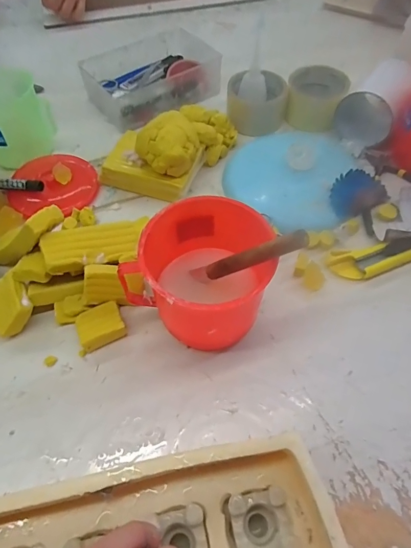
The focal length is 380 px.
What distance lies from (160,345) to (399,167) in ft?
1.323

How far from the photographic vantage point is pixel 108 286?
39.0cm

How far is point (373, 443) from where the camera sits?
1.102ft

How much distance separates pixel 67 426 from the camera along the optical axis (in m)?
0.344

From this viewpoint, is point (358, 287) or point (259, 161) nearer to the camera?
point (358, 287)

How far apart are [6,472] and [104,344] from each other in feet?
0.439

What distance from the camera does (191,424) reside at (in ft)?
1.131

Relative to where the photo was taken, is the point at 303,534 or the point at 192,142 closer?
the point at 303,534

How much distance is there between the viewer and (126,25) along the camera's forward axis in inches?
31.22

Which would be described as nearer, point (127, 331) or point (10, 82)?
point (127, 331)

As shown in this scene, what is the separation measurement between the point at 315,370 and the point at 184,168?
10.91 inches

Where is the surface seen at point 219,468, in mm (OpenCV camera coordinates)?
(10, 143, 276)

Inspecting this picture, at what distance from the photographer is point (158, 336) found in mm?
392

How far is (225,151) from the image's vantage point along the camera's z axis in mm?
540

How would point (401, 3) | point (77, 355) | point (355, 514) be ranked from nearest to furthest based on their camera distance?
point (355, 514), point (77, 355), point (401, 3)

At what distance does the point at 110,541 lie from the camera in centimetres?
21.8

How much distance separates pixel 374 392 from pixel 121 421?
0.790 ft

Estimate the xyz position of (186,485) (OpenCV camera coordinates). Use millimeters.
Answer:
(-14, 152, 270)

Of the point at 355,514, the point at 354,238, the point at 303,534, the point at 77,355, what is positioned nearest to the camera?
the point at 303,534

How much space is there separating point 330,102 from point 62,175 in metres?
0.388

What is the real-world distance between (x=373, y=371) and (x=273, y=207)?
0.746 feet

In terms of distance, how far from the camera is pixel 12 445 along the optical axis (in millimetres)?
337

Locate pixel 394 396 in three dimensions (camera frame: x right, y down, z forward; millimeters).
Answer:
(180, 117, 358)
